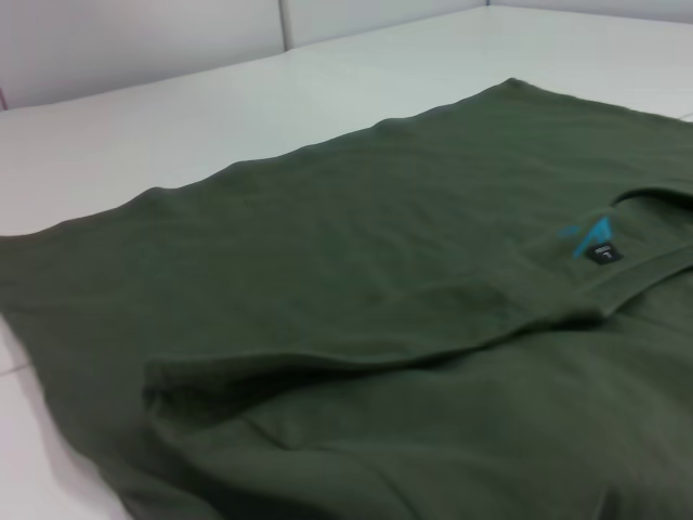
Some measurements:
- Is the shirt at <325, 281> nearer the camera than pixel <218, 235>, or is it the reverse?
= shirt at <325, 281>
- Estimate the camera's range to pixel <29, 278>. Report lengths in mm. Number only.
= 416
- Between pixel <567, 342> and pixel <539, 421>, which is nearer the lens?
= pixel <539, 421>
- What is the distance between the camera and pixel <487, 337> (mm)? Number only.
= 308
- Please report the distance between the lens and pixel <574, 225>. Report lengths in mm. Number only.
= 400
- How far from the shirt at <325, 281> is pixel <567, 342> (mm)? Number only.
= 136
